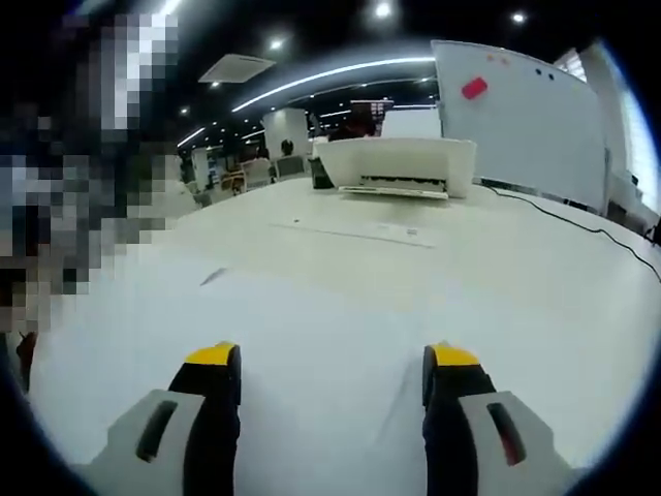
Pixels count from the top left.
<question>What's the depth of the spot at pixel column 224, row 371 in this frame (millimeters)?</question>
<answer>77</answer>
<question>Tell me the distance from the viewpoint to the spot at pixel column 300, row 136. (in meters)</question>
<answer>5.051</answer>
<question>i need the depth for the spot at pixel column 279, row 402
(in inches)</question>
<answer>3.9</answer>
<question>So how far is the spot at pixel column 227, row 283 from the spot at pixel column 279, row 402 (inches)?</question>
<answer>6.0</answer>
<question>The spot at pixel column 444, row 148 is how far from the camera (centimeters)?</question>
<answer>41.7</answer>
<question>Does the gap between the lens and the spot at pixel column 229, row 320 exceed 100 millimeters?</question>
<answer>yes</answer>
